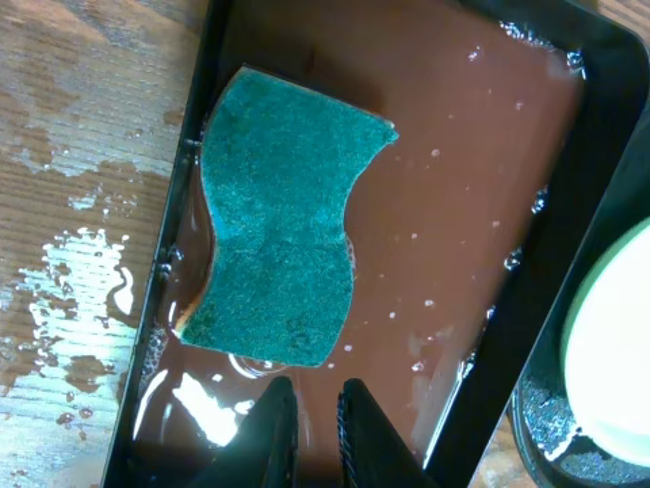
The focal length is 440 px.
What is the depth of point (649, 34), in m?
0.230
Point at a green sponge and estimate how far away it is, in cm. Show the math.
Pixel: (291, 143)
Endpoints: (241, 354), (312, 91)
Size in the image = √((312 − 241)² + (354 − 91)²) = 272 px
Real size ≈ 11.3 cm
Distance = focal length × real size / size in the image = 440 × 11.3 / 272 = 18.3 cm
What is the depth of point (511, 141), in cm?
22.0
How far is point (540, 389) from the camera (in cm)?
28.3
